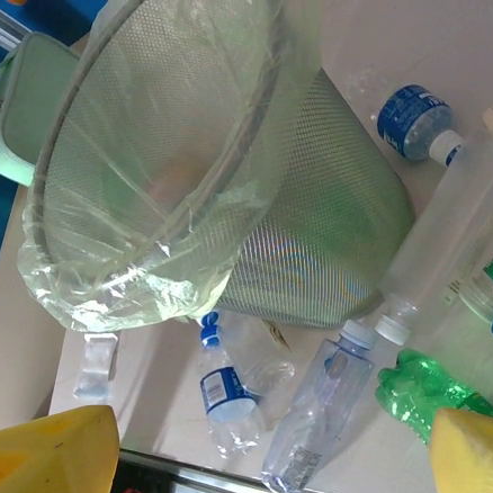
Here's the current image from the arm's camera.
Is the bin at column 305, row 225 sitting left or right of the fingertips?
Right.

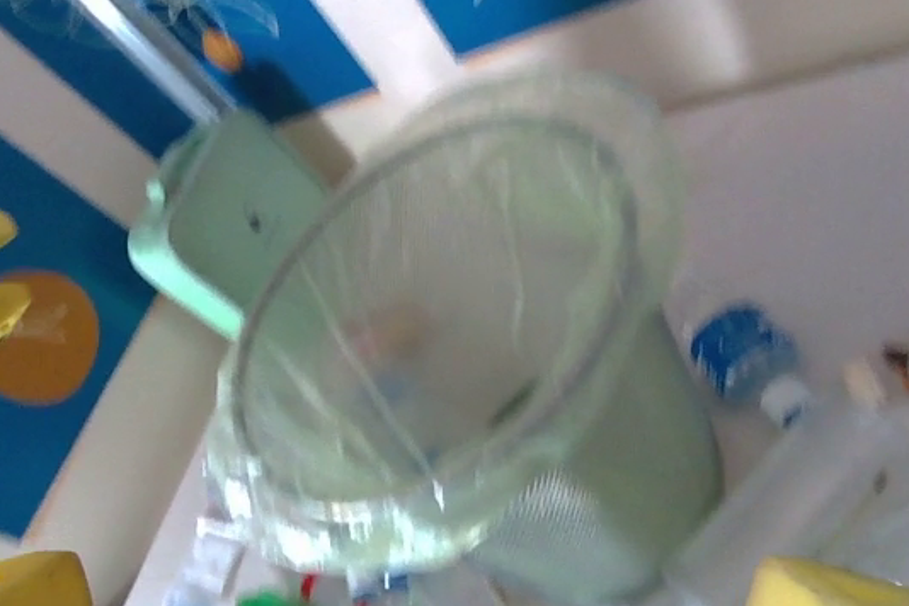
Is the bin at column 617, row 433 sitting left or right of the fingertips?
Right.

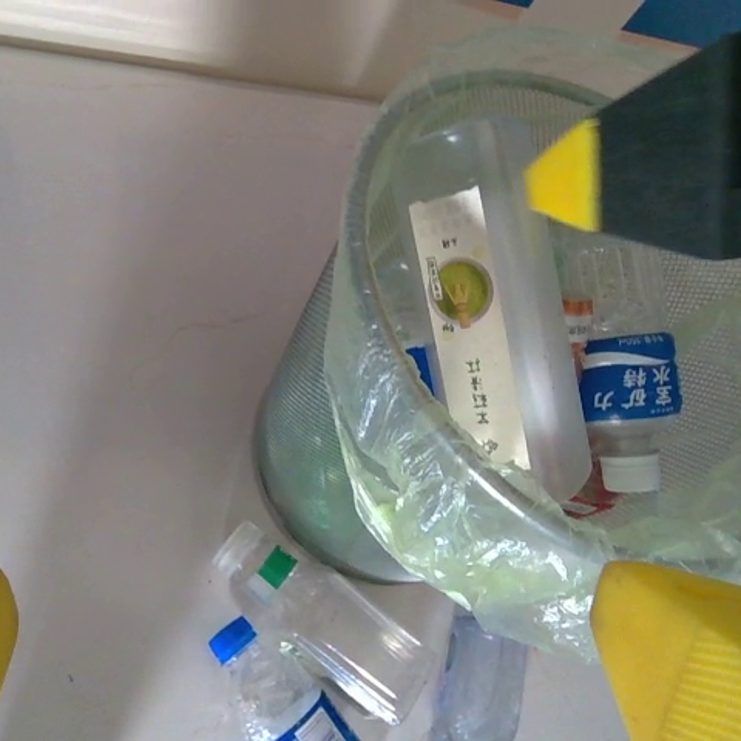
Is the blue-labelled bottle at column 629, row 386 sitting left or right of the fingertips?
Right.

